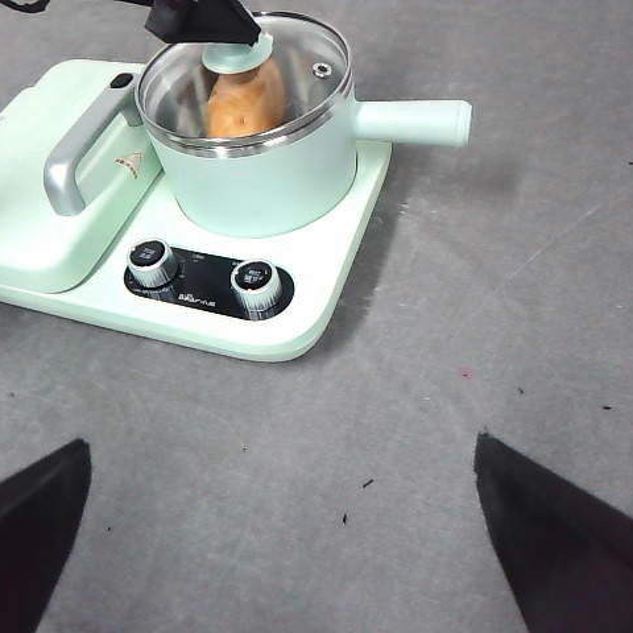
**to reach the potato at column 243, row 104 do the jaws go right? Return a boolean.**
False

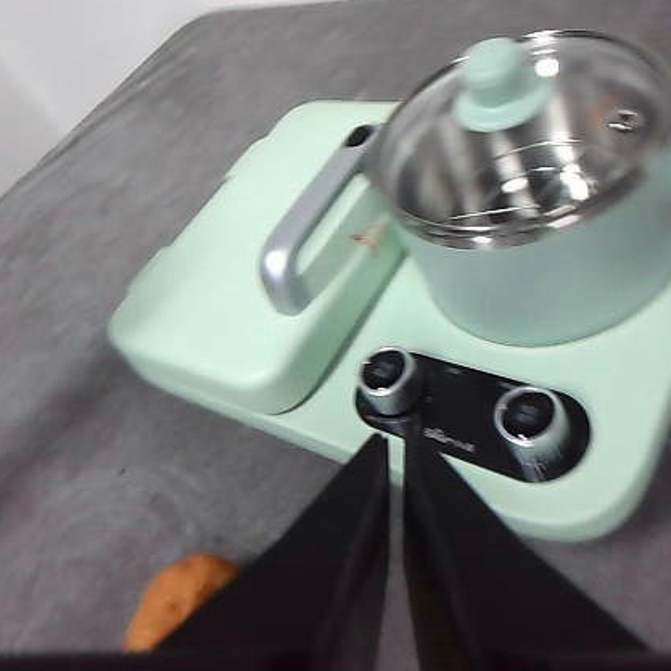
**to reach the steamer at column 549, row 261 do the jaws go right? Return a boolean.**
True

